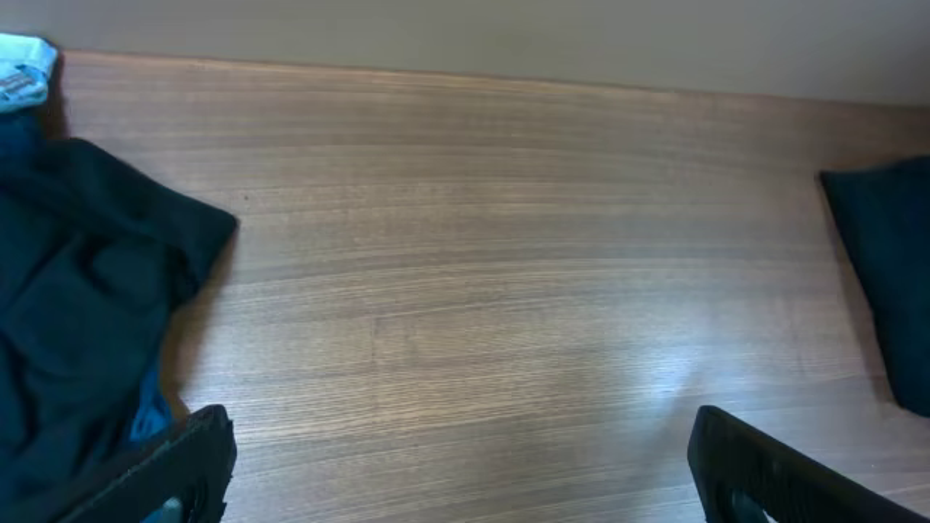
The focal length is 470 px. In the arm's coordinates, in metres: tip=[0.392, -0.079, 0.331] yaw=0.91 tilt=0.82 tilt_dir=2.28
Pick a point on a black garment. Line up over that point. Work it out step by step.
Black garment: pixel (111, 241)
Going straight down, the gripper lands at: (380, 430)
Gap right in the picture ≈ -0.214 m
Gap up in the picture ≈ 0.133 m
Picture right, in the arm's axes = (cos(yaw), sin(yaw)) = (cos(0.91), sin(0.91)) = (0.614, 0.790)
Picture up, in the arm's axes = (-sin(yaw), cos(yaw)) = (-0.790, 0.614)
Move = gap right × picture right + gap up × picture up = -0.214 × (0.614, 0.790) + 0.133 × (-0.790, 0.614) = (-0.236, -0.087) m
Target = tip + move = (0.392, -0.079) + (-0.236, -0.087) = (0.156, -0.166) m
Length of the move = √((-0.236)² + (-0.087)²) = 0.252 m
Lined up before the move (within 0.02 m)? 0.252 ≥ 0.02, so no
